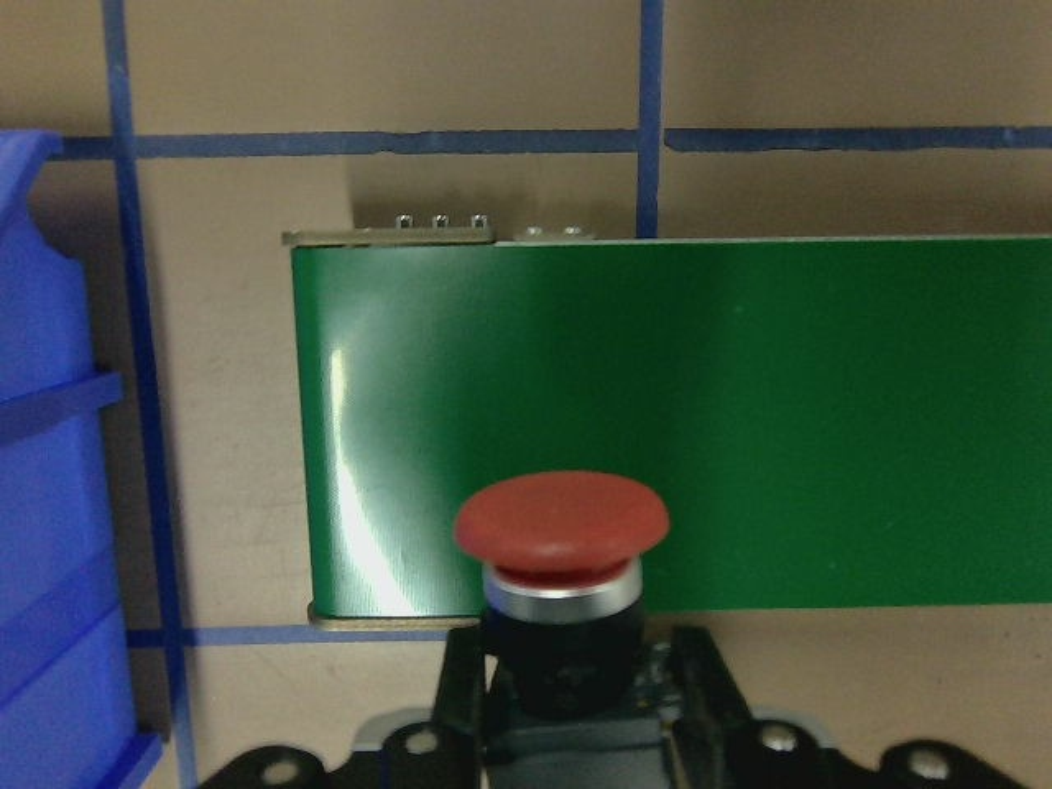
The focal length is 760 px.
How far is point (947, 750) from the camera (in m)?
0.104
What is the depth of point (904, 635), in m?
0.398
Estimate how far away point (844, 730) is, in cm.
40.8
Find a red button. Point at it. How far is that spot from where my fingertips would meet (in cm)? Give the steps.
Where the fingertips would meet: at (589, 671), depth ≈ 16.0 cm
Red button: at (571, 526), depth ≈ 14.1 cm
Forward = object depth - fingertip depth = 14.1 - 16.0 = -1.9 cm
Right of the fingertips ≈ -0.5 cm
Down from the fingertips ≈ -3.4 cm
Distance = √(forward² + right² + down²) = √((-1.9)² + (-0.5)² + (-3.4)²) = 3.9 cm
